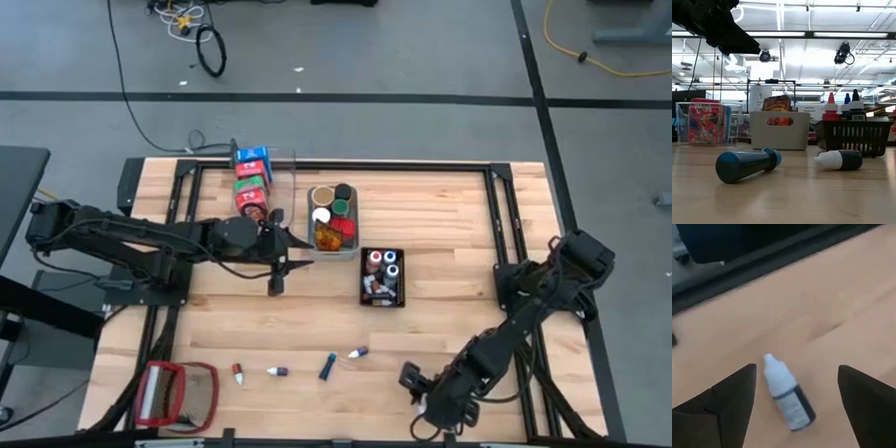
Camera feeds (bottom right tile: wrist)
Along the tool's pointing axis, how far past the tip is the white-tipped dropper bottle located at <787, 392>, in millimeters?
5 mm
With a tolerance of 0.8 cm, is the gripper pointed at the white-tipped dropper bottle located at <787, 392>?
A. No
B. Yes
A
